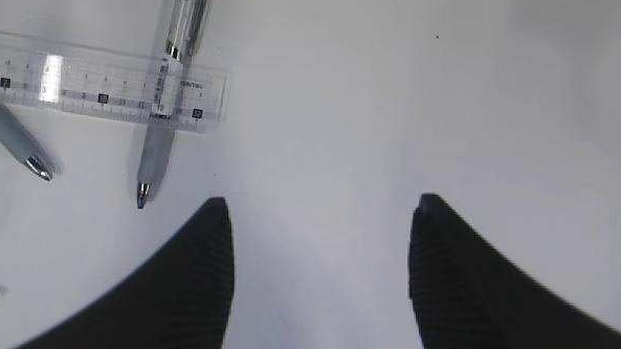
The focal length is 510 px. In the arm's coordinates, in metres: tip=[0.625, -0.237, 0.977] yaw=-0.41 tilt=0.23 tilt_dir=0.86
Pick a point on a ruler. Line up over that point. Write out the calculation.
Ruler: at (32, 70)
Spot straight below the gripper: (292, 80)
Offset right in the image: about -0.138 m
Offset up in the image: about 0.009 m
Image right, in the arm's axes = (cos(yaw), sin(yaw)) = (cos(-0.41), sin(-0.41)) = (0.917, -0.399)
Image up, in the arm's axes = (-sin(yaw), cos(yaw)) = (0.399, 0.917)
Move = offset right * image right + offset up * image up = -0.138 * (0.917, -0.399) + 0.009 * (0.399, 0.917) = (-0.123, 0.063) m
Goal = tip + move = (0.625, -0.237) + (-0.123, 0.063) = (0.502, -0.174) m
Distance to move = sqrt((-0.123)^2 + 0.063^2) = 0.138 m
Already lined up (within 0.02 m)? 0.138 >= 0.02, so no
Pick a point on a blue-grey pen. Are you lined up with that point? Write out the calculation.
Blue-grey pen: at (186, 23)
Spot straight below the gripper: (292, 80)
Offset right in the image: about -0.057 m
Offset up in the image: about 0.033 m
Image right, in the arm's axes = (cos(yaw), sin(yaw)) = (cos(-0.41), sin(-0.41)) = (0.917, -0.399)
Image up, in the arm's axes = (-sin(yaw), cos(yaw)) = (0.399, 0.917)
Move = offset right * image right + offset up * image up = -0.057 * (0.917, -0.399) + 0.033 * (0.399, 0.917) = (-0.039, 0.053) m
Goal = tip + move = (0.625, -0.237) + (-0.039, 0.053) = (0.586, -0.184) m
Distance to move = sqrt((-0.039)^2 + 0.053^2) = 0.066 m
Lined up (within 0.02 m)? 0.066 >= 0.02, so no
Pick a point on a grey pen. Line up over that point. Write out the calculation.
Grey pen: at (4, 127)
Spot straight below the gripper: (292, 80)
Offset right in the image: about -0.154 m
Offset up in the image: about -0.021 m
Image right, in the arm's axes = (cos(yaw), sin(yaw)) = (cos(-0.41), sin(-0.41)) = (0.917, -0.399)
Image up, in the arm's axes = (-sin(yaw), cos(yaw)) = (0.399, 0.917)
Move = offset right * image right + offset up * image up = -0.154 * (0.917, -0.399) + (-0.021) * (0.399, 0.917) = (-0.150, 0.042) m
Goal = tip + move = (0.625, -0.237) + (-0.150, 0.042) = (0.475, -0.195) m
Distance to move = sqrt((-0.150)^2 + 0.042^2) = 0.156 m
Already lined up (within 0.02 m)? 0.156 >= 0.02, so no
